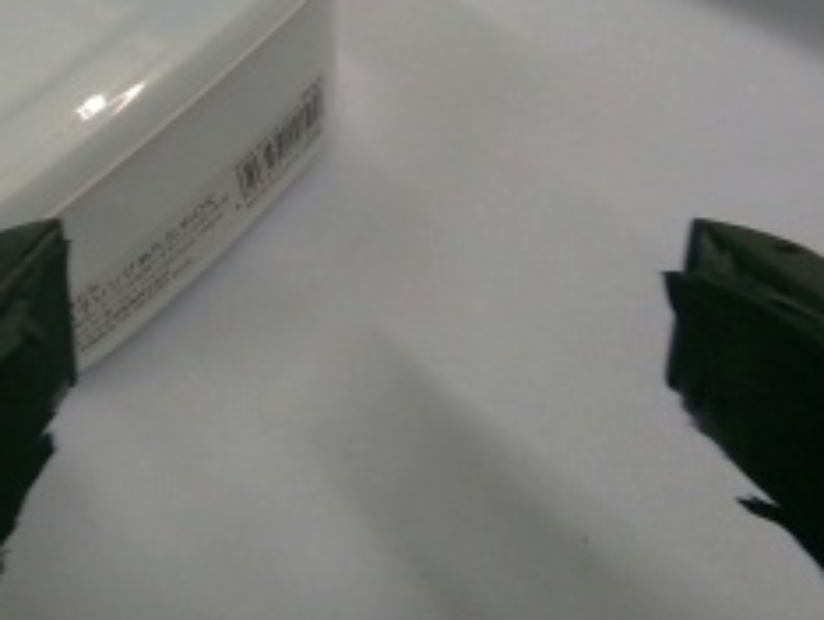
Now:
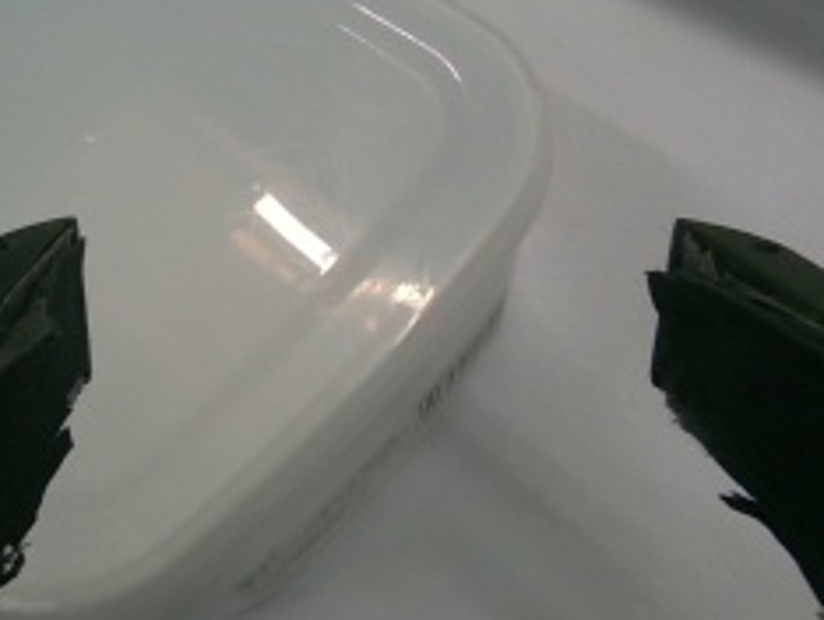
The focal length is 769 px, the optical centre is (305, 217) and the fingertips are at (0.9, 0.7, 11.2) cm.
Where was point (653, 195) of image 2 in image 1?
[489, 55]
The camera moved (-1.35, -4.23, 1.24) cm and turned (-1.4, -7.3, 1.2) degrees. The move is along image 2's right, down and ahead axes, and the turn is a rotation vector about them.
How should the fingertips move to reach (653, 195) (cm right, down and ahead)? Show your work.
Match in image 1: (489, 55)
Lens distortion: small
Corrected for the turn = (489, 55) rotated by (1.4, 7.3, -1.2) degrees = (594, 23)
Parallax in y = 23 - 195 = -172 px
Pixels from centre = 23 - 217 = -194 px
Depth = (focal length * move down - pixels from centre * move ahead) / parallax = (769 * (-4.23) - (-194) * 1.24) / (-172) = (-3252.87 - (-240.56)) / (-172) = -3012.31 / (-172) = 17.5 cm
Right of the camera = (x - centre x) * depth / focal length = (653 - 305) * 17.5 / 769 = 7.9 cm
Down from the camera = (y - centre y) * depth / focal length = (195 - 217) * 17.5 / 769 = -0.5 cm
Offset = (right, down, depth) - fingertips = (7.9, -0.5, 17.5) - (0.9, 0.7, 11.2) = (7.0, -1.2, 6.3) cm
Between the fingers? no
